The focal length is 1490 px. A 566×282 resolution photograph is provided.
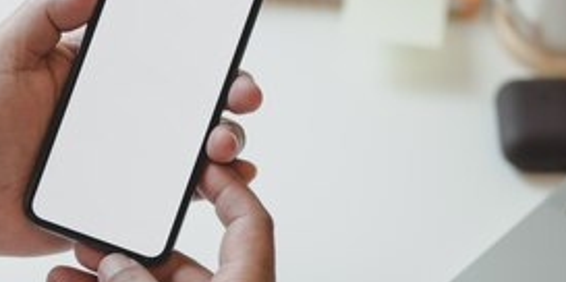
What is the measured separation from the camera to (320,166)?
982 millimetres

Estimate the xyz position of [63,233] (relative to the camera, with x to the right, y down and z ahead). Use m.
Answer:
(-0.13, 0.05, 0.86)

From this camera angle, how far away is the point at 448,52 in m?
1.07

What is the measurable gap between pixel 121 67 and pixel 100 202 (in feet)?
0.26

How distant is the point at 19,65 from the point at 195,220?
16cm

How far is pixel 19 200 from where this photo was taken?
88 cm

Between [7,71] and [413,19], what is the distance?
33 centimetres

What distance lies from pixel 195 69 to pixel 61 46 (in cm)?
9

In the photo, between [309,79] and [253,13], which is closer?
[253,13]

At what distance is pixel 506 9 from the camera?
1.06 m

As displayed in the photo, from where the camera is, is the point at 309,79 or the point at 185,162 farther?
the point at 309,79

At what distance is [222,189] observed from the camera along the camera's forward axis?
33.6 inches

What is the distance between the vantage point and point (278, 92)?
3.40 ft

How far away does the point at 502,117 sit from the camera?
99 cm

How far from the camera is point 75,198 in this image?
2.82ft

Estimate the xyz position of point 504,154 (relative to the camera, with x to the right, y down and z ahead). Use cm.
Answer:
(14, 1, 98)

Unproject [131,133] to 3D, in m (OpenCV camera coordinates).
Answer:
(-0.09, 0.00, 0.86)

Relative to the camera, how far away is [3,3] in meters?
1.10

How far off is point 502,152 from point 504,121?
0.07 feet

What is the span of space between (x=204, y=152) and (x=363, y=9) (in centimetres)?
26
